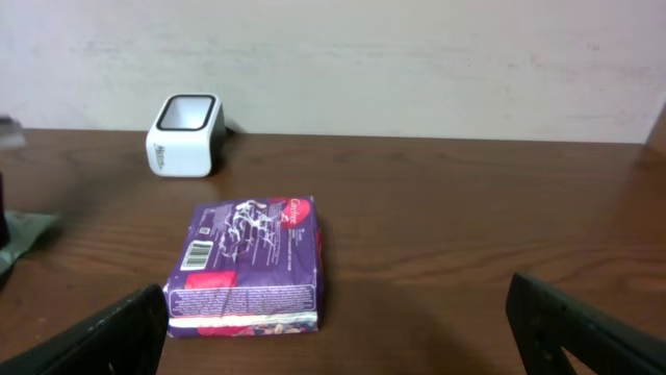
Operator: How wide do my fingers need to spread to hold the purple pack at 244,288?
1) 11.1 centimeters 2) 22.5 centimeters
Robot: 1
Operator: The purple pack at 244,288 — depth?
1) 24.2 centimeters 2) 40.5 centimeters 3) 8.7 centimeters 4) 14.5 centimeters
Robot: 1
